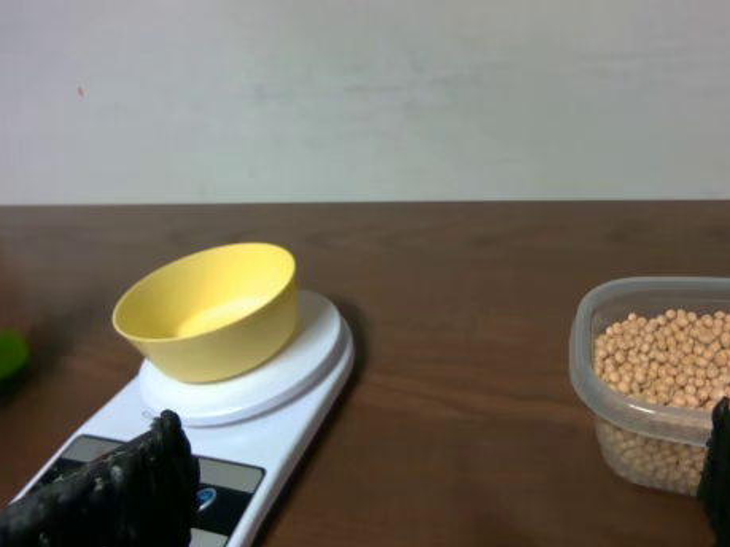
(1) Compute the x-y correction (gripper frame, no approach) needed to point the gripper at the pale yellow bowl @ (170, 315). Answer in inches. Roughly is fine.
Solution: left 8 in, down 4 in
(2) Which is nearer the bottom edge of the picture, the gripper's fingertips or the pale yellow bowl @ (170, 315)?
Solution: the gripper's fingertips
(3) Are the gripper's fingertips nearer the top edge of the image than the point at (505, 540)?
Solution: yes
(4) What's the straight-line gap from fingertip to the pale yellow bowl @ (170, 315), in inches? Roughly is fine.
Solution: roughly 13 in
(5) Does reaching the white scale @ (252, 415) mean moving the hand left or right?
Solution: left
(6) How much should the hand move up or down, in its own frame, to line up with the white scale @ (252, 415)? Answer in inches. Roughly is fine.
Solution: down 5 in
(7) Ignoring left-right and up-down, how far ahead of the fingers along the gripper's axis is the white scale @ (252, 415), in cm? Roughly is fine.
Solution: roughly 17 cm
